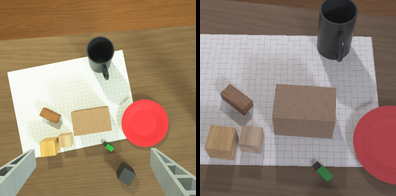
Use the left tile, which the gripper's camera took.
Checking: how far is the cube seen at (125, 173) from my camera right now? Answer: Along the camera's viewing axis, the cube seen at (125, 173) is 16.3 inches out.
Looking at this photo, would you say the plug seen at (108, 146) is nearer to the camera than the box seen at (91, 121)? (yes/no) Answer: no
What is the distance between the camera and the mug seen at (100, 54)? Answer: The scene depth at the mug seen at (100, 54) is 18.0 inches.
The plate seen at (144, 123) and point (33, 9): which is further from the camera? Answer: Between the plate seen at (144, 123) and point (33, 9), the one lying at greater depth is point (33, 9).
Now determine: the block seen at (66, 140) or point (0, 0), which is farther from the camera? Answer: Between the block seen at (66, 140) and point (0, 0), the object deeper in the scene is point (0, 0).
